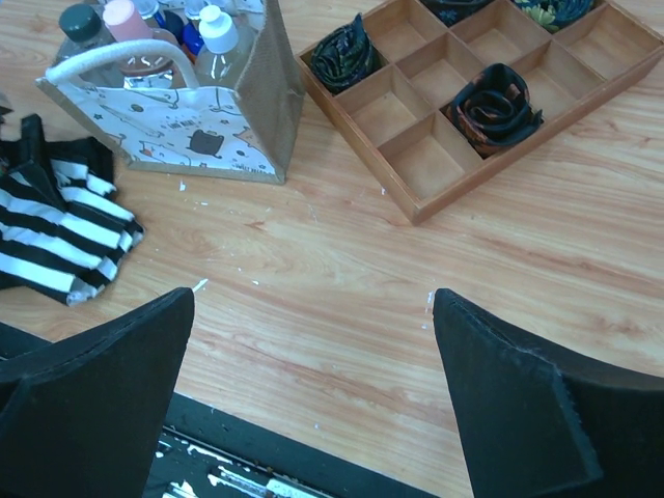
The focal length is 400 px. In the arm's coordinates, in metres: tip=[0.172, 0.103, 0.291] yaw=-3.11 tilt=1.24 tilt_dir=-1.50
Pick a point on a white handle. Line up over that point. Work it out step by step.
White handle: at (122, 51)
Spot straight below the gripper: (353, 365)
Offset right in the picture ≈ -0.144 m
Offset up in the picture ≈ 0.192 m
Picture right, in the arm's axes = (cos(yaw), sin(yaw)) = (cos(-3.11), sin(-3.11)) = (-1.000, -0.032)
Picture up, in the arm's axes = (-sin(yaw), cos(yaw)) = (0.032, -1.000)
Move = offset right × picture right + offset up × picture up = -0.144 × (-1.000, -0.032) + 0.192 × (0.032, -1.000) = (0.150, -0.187) m
New position = tip + move = (0.172, 0.103) + (0.150, -0.187) = (0.322, -0.084) m
Distance to move = √(0.150² + (-0.187)²) = 0.240 m
Lined up to begin with (within 0.02 m)? 0.240 ≥ 0.02, so no
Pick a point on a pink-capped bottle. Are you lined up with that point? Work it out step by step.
Pink-capped bottle: at (146, 72)
Spot straight below the gripper: (353, 365)
Offset right in the picture ≈ -0.177 m
Offset up in the picture ≈ 0.250 m
Picture right, in the arm's axes = (cos(yaw), sin(yaw)) = (cos(-3.11), sin(-3.11)) = (-1.000, -0.032)
Picture up, in the arm's axes = (-sin(yaw), cos(yaw)) = (0.032, -1.000)
Move = offset right × picture right + offset up × picture up = -0.177 × (-1.000, -0.032) + 0.250 × (0.032, -1.000) = (0.185, -0.244) m
New position = tip + move = (0.172, 0.103) + (0.185, -0.244) = (0.357, -0.141) m
Distance to move = √(0.185² + (-0.244)²) = 0.306 m
Lined up (within 0.02 m)? 0.306 ≥ 0.02, so no
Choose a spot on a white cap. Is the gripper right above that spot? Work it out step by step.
White cap: at (218, 30)
Spot straight below the gripper: (353, 365)
Offset right in the picture ≈ -0.102 m
Offset up in the picture ≈ 0.265 m
Picture right, in the arm's axes = (cos(yaw), sin(yaw)) = (cos(-3.11), sin(-3.11)) = (-1.000, -0.032)
Picture up, in the arm's axes = (-sin(yaw), cos(yaw)) = (0.032, -1.000)
Move = offset right × picture right + offset up × picture up = -0.102 × (-1.000, -0.032) + 0.265 × (0.032, -1.000) = (0.110, -0.262) m
New position = tip + move = (0.172, 0.103) + (0.110, -0.262) = (0.282, -0.159) m
Distance to move = √(0.110² + (-0.262)²) = 0.284 m
Lined up (within 0.02 m)? 0.284 ≥ 0.02, so no
